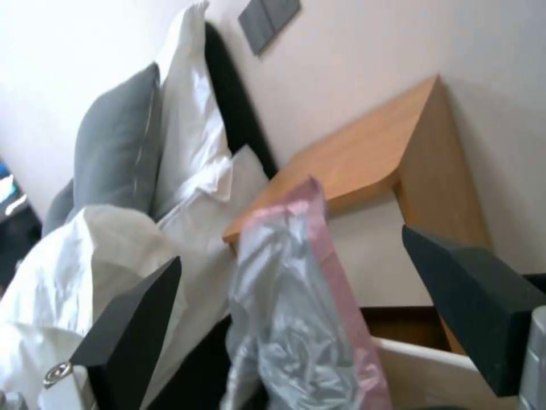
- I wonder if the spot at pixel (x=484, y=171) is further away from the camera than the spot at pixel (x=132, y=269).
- yes
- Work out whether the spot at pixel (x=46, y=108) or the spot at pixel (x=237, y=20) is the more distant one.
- the spot at pixel (x=46, y=108)
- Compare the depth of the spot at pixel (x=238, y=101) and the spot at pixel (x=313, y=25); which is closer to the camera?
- the spot at pixel (x=313, y=25)
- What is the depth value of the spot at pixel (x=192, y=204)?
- roughly 26.2 inches
